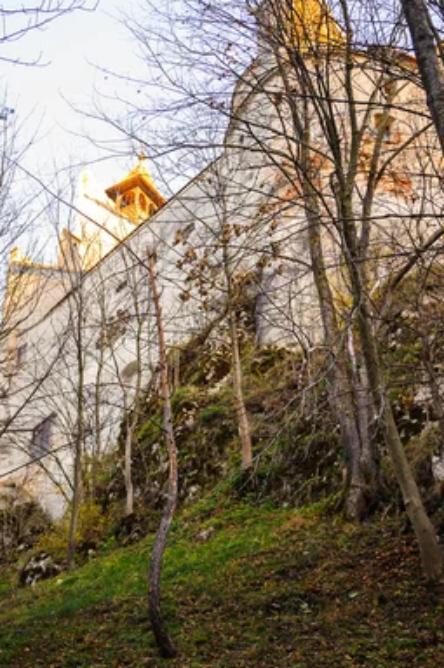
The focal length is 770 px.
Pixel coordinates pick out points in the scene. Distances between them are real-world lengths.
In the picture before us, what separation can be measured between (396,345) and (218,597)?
252 inches

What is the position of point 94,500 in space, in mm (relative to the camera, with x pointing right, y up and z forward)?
(-2732, -3560, 16805)

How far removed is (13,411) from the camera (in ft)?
82.6

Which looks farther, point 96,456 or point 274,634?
point 96,456

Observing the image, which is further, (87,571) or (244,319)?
(244,319)

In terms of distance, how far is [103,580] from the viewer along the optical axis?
11.1 metres

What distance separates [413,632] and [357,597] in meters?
1.08

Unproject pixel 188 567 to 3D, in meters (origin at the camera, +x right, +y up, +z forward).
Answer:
(-0.41, -2.92, 9.81)

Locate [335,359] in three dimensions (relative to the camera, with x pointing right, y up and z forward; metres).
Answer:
(0.69, -0.15, 4.70)

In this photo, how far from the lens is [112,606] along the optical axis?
8.96 m

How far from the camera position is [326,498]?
35.3 feet

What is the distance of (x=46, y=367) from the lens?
75.4 feet

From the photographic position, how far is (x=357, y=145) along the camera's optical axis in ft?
26.1

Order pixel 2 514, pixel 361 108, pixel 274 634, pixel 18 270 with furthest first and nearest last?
pixel 2 514, pixel 18 270, pixel 361 108, pixel 274 634

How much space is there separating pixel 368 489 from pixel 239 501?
332 centimetres

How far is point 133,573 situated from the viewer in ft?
35.8

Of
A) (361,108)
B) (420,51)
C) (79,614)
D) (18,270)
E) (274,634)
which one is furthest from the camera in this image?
(18,270)

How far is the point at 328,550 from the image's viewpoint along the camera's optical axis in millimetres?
8545

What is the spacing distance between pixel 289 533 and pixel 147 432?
26.2 ft

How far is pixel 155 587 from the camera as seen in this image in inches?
276

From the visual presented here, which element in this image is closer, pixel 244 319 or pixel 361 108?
pixel 361 108

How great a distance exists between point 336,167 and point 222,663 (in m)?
4.59

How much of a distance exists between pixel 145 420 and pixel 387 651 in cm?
1246
